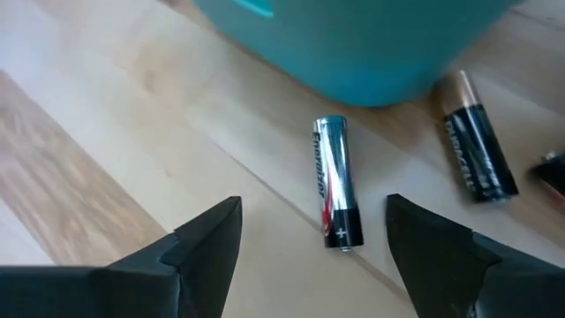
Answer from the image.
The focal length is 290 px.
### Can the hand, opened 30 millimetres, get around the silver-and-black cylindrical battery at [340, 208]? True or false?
True

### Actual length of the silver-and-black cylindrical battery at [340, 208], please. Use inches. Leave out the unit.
1.9

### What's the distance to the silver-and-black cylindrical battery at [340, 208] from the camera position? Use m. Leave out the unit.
0.098

